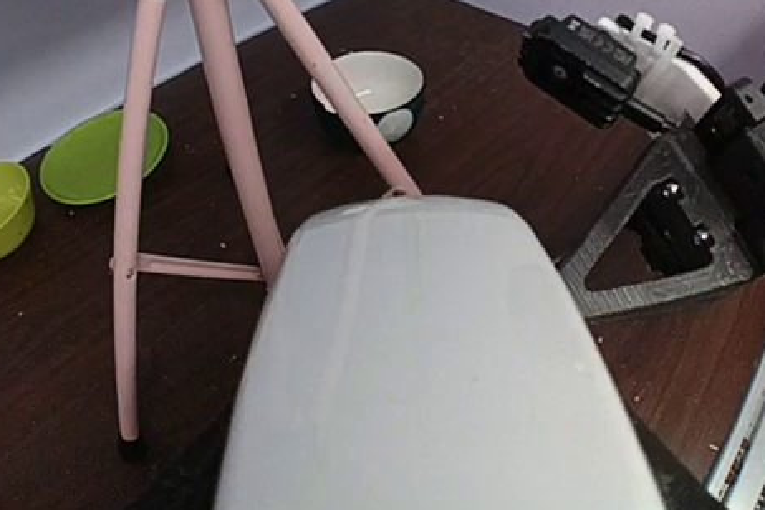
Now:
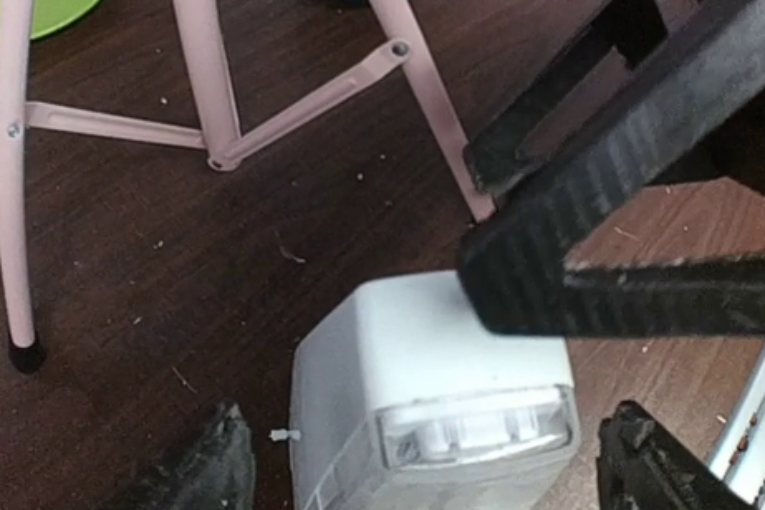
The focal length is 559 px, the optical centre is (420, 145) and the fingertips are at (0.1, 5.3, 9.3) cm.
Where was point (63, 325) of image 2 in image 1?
[159, 425]
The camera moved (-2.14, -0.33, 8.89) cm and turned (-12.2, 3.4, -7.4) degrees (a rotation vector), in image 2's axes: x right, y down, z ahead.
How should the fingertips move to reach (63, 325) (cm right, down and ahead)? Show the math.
Match in image 1: (159, 425)
Lens distortion: too large to triangulate
Estimated depth ≈ 25.8 cm
Right of the camera ≈ -19.9 cm
Down from the camera ≈ 10.0 cm
From the fingertips = (right, down, depth) - fingertips = (-19.9, 10.0, 25.8) - (0.1, 5.3, 9.3) = (-20.0, 4.7, 16.5) cm
Would the fingertips close on that exact spot? no
